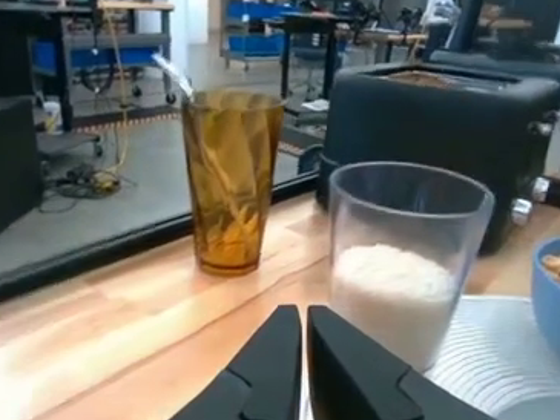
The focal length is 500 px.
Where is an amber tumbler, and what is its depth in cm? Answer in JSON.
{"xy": [230, 118], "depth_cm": 40.3}
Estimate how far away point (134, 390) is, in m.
0.325
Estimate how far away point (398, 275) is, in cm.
25.1
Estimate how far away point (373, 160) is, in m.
0.557
